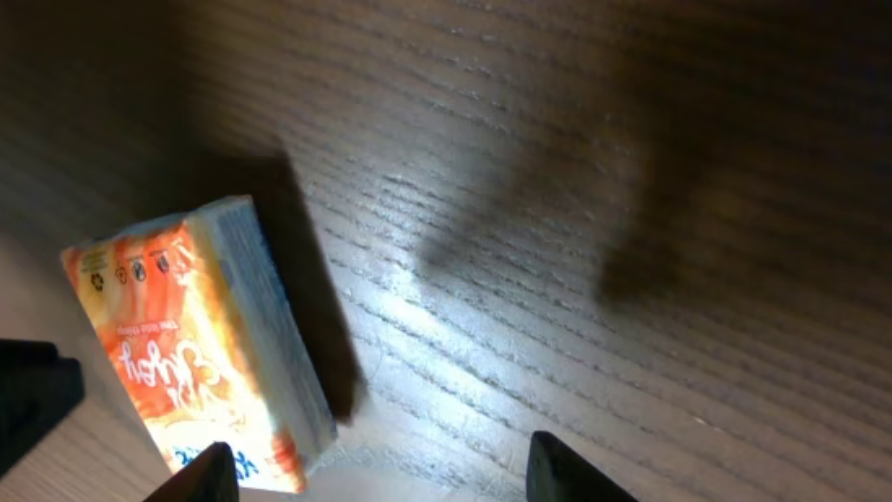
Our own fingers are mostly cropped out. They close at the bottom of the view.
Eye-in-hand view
Compute the left/right, up/down and forward/back components of the move to the orange packet @ (174, 281), in the hand frame.
A. right 4.4 cm, down 2.4 cm, forward 3.6 cm
B. left 4.4 cm, down 2.4 cm, forward 3.6 cm
C. left 4.4 cm, up 2.4 cm, forward 3.6 cm
D. right 4.4 cm, up 2.4 cm, forward 3.6 cm
Answer: C.
